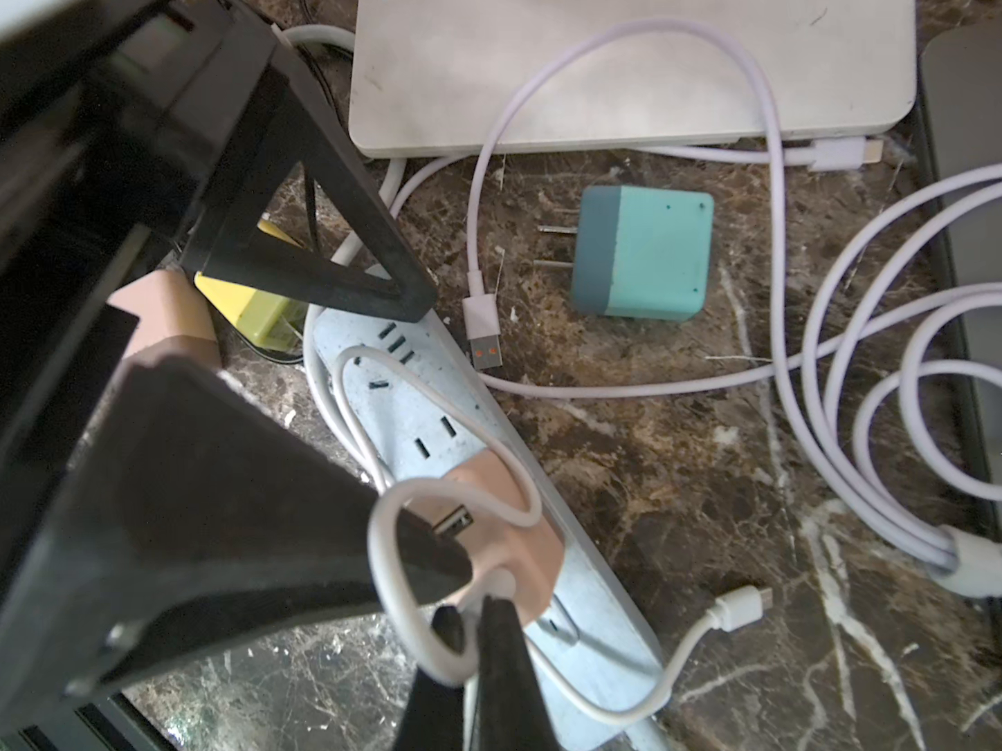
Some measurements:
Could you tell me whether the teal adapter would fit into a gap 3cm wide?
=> nope
